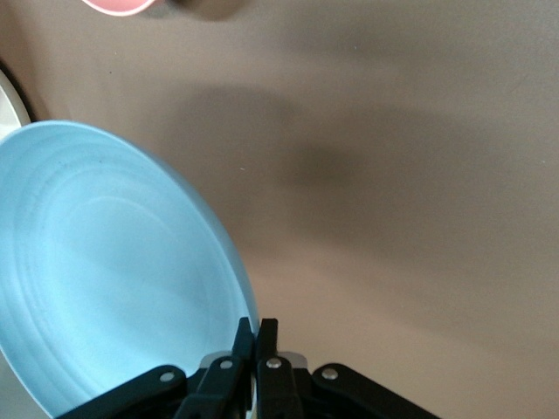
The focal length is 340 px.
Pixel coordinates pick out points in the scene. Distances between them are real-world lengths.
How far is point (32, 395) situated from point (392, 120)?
31.0 centimetres

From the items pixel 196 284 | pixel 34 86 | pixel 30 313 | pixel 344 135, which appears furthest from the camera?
pixel 34 86

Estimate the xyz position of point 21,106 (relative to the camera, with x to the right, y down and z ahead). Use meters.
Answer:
(-0.335, -0.135, 0.430)

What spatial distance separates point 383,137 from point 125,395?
0.794 feet

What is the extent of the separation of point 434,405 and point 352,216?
245 millimetres

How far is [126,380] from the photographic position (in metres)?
0.22

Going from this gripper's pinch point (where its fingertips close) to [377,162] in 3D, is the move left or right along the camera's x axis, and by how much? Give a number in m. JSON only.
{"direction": "right", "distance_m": 0.091}

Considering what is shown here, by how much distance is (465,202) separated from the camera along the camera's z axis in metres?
0.27

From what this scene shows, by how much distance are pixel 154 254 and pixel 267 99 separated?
0.573ft

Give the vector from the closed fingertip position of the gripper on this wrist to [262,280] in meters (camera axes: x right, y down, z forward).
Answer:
(-0.012, 0.022, 0.235)

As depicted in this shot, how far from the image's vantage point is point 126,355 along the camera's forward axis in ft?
0.71

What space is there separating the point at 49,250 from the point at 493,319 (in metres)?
0.35

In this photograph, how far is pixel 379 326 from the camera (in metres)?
0.36

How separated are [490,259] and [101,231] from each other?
290 mm

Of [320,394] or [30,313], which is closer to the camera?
[320,394]

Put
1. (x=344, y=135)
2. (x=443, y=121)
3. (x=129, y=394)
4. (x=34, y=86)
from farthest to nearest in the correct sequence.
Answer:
(x=34, y=86) → (x=344, y=135) → (x=443, y=121) → (x=129, y=394)

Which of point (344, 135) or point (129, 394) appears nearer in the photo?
point (129, 394)

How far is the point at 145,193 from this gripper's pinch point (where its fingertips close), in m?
0.09

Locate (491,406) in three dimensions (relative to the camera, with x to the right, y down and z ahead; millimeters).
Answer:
(215, 201, 344)

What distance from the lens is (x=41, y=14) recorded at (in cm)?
36.1

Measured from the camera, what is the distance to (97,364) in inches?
8.78

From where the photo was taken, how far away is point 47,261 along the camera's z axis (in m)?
0.21

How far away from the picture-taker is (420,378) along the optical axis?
365 millimetres

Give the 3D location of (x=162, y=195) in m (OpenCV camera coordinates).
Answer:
(-0.060, -0.007, 0.169)

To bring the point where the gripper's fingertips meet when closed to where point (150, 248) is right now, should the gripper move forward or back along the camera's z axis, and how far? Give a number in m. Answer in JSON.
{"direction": "forward", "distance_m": 0.023}

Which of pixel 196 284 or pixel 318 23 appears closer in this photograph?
pixel 196 284

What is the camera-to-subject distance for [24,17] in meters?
0.37
